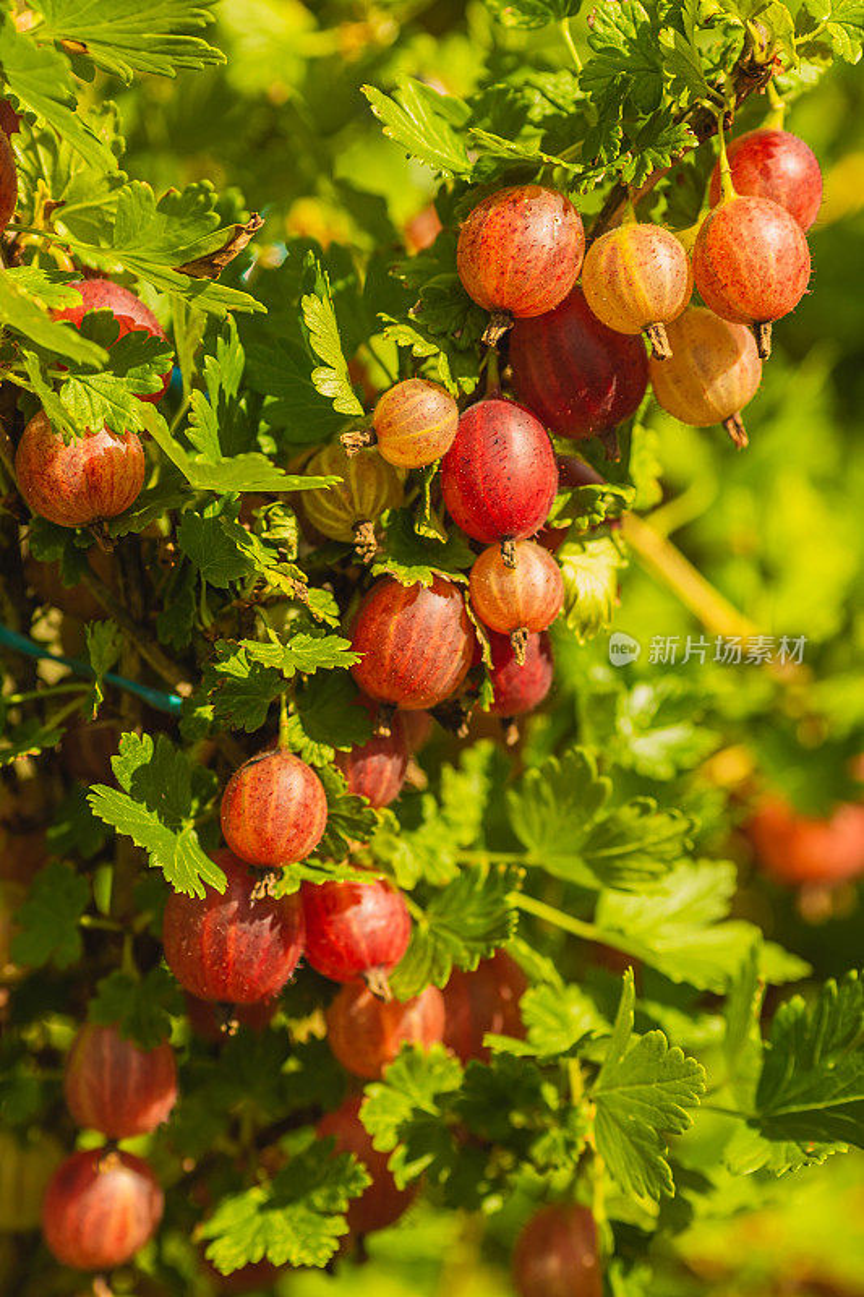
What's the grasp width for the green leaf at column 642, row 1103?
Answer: 0.6 inches.
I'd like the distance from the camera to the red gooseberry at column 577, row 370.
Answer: 10.6 inches.
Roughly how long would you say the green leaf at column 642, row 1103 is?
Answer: 1.4 inches.
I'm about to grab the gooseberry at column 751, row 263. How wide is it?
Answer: 0.7 inches.
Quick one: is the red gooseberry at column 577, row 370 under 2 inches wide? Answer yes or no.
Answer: Yes.
